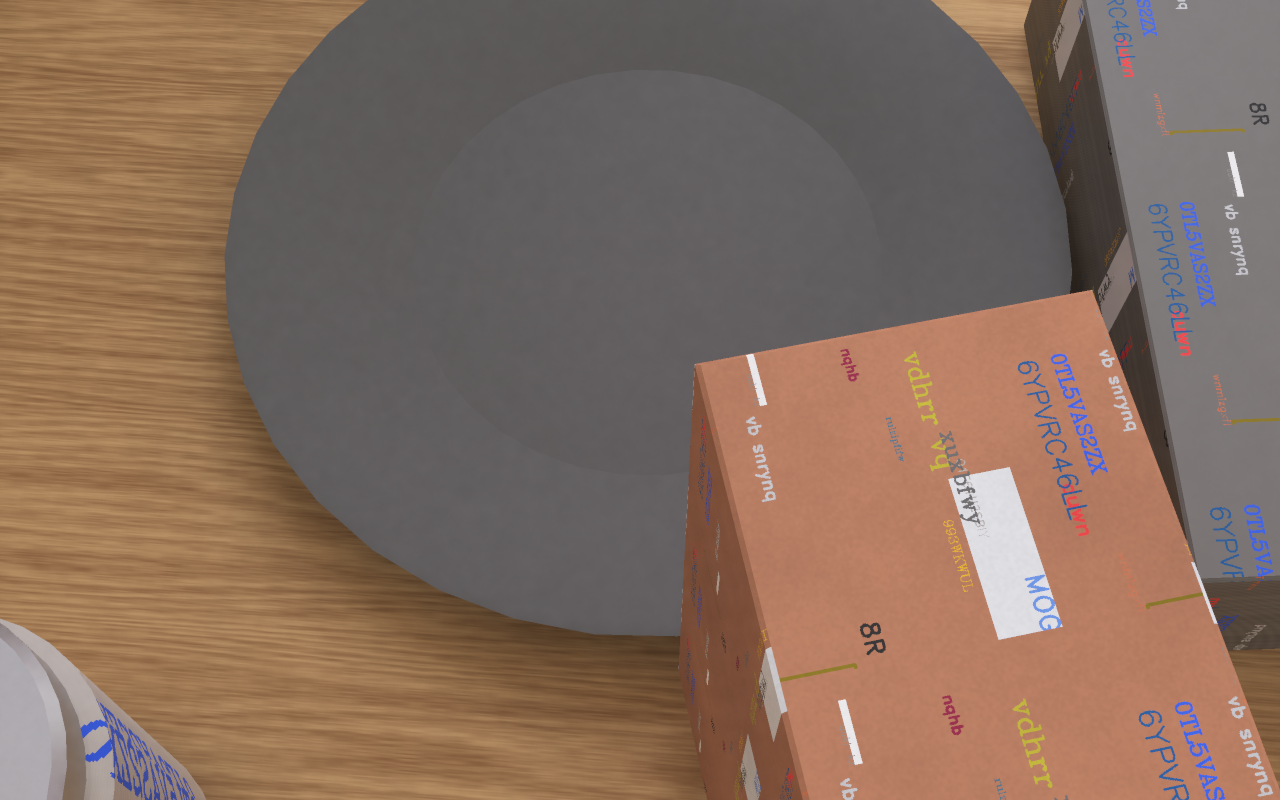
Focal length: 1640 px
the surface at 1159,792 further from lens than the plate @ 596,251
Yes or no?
no
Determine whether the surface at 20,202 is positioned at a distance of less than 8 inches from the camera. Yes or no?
no
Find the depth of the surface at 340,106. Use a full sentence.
From the viewpoint of this photo, the surface at 340,106 is 18 inches away.
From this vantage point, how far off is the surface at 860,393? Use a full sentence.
The range from the camera to the surface at 860,393 is 10 inches.
